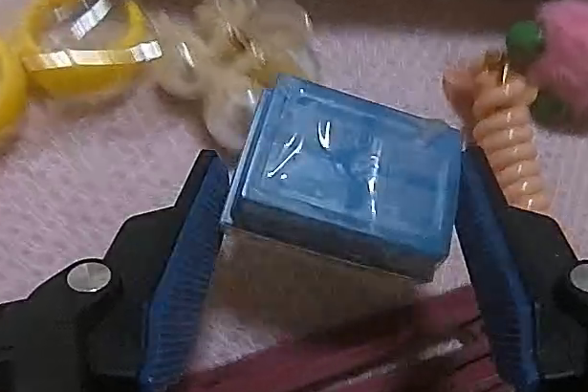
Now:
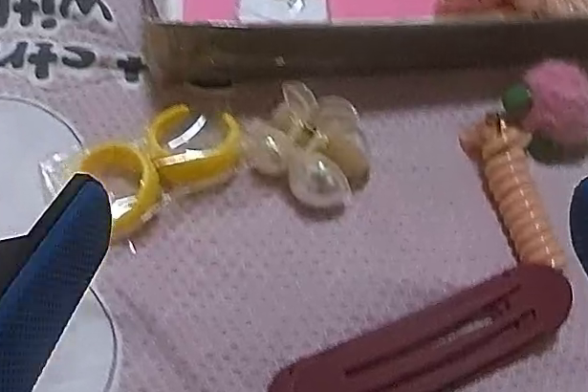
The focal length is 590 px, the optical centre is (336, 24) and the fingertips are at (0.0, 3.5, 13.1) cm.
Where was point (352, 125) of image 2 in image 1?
[301, 41]
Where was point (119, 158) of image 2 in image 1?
out of view
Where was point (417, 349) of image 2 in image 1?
[347, 380]
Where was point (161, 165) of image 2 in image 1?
[31, 65]
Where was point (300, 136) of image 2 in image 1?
[226, 48]
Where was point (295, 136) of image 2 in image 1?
[220, 47]
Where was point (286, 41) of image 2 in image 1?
out of view
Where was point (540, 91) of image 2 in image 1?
[558, 34]
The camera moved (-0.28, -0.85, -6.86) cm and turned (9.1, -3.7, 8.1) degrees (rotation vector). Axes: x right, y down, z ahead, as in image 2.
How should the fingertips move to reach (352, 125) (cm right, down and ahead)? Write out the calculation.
Match in image 1: (301, 41)
Lens distortion: small
With the camera's turn undone = (301, 41) rotated by (-9.1, 3.7, -8.1) degrees = (348, 138)
Parallax in y = 138 - 125 = 13 px
Pixels from centre = 138 - 24 = 114 px
Depth = (focal length * move down - pixels from centre * move ahead) / parallax = (590 * (-0.85) - 114 * (-6.86)) / 13 = (-501.5 - (-782.04)) / 13 = 280.54 / 13 = 21.6 cm
Right of the camera = (x - centre x) * depth / focal length = (352 - 336) * 21.6 / 590 = 0.6 cm
Down from the camera = (y - centre y) * depth / focal length = (125 - 24) * 21.6 / 590 = 3.7 cm
Offset = (right, down, depth) - fingertips = (0.6, 3.7, 21.6) - (0.0, 3.5, 13.1) = (0.6, 0.2, 8.5) cm
Is that point where the fingertips would close? no
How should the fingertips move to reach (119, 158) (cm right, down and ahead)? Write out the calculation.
Match in image 1: out of view, so can't triangulate
Depth ~ 21.0 cm
Right of the camera ~ -8.2 cm
Down from the camera ~ 5.1 cm
Offset = (right, down, depth) - fingertips = (-8.2, 5.1, 21.0) - (0.0, 3.5, 13.1) = (-8.2, 1.6, 7.9) cm
Is that point where the fingertips would close? no
